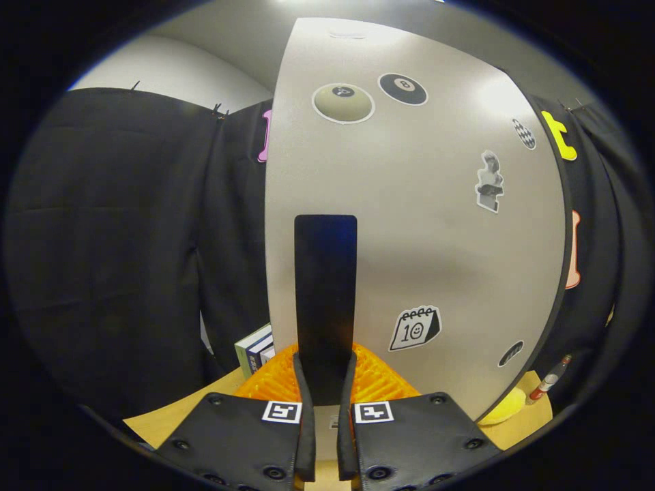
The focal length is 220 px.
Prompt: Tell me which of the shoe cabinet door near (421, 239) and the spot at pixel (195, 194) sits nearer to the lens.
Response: The shoe cabinet door near (421, 239)

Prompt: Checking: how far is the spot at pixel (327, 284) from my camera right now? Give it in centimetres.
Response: Around 12.4 centimetres

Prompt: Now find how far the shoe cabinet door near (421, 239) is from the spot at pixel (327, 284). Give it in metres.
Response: Around 0.083 metres

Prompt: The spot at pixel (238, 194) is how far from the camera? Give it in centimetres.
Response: Around 74.7 centimetres

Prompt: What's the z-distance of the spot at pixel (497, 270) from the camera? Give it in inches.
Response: Around 6.5 inches

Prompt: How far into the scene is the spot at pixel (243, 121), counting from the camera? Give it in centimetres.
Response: Around 74.6 centimetres

